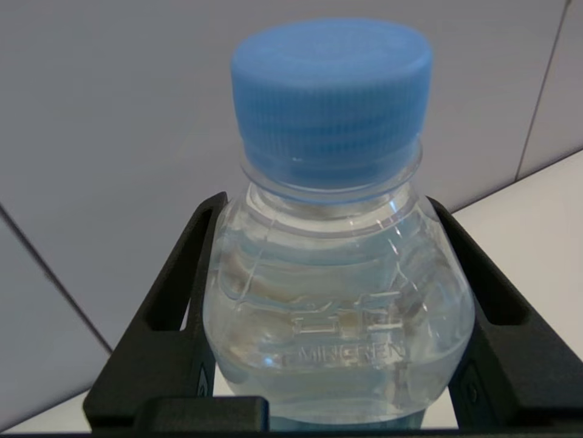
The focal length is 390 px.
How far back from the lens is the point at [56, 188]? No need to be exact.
~194 mm
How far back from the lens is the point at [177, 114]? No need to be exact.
~201 mm
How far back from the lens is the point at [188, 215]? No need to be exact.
~238 mm
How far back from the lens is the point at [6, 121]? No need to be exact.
~168 mm
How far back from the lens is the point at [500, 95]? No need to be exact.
~315 mm
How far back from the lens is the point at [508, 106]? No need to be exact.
~329 mm
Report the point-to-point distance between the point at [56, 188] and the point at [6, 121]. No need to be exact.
~38 mm
